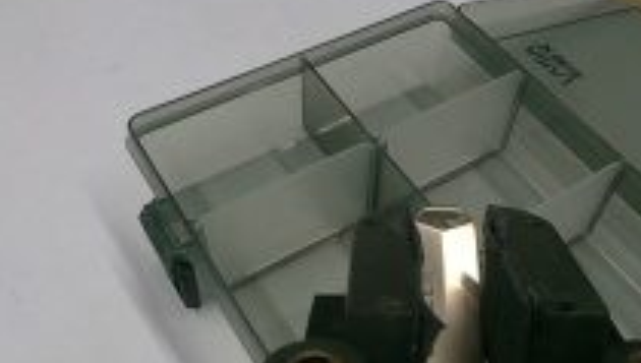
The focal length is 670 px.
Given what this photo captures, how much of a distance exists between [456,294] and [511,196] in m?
0.167

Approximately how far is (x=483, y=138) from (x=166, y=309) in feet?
0.423

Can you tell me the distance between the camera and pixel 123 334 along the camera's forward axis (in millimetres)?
217

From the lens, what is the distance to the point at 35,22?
12.31 inches

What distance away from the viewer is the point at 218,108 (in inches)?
9.13

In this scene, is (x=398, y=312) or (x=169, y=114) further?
(x=169, y=114)

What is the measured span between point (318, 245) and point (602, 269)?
0.101m

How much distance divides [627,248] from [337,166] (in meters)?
0.108

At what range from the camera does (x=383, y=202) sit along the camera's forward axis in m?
0.229

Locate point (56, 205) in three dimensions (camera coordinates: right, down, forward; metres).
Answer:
(-0.094, 0.009, 0.249)

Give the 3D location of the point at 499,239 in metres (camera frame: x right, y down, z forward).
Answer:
(0.025, 0.008, 0.090)

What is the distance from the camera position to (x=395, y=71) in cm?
26.5

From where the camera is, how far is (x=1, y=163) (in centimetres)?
26.2

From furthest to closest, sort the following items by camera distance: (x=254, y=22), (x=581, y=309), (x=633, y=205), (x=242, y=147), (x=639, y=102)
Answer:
(x=254, y=22), (x=639, y=102), (x=242, y=147), (x=633, y=205), (x=581, y=309)

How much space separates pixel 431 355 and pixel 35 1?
295 millimetres

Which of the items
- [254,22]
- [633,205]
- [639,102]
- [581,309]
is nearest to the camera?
[581,309]

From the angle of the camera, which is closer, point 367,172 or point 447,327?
point 447,327

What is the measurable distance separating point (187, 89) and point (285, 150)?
54mm

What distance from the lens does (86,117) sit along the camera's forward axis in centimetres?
27.7

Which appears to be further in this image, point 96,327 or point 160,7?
point 160,7

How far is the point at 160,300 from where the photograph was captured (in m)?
0.224

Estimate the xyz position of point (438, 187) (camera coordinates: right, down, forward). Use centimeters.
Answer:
(4.5, 0.3, 24.9)

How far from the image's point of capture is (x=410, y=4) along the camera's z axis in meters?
0.324
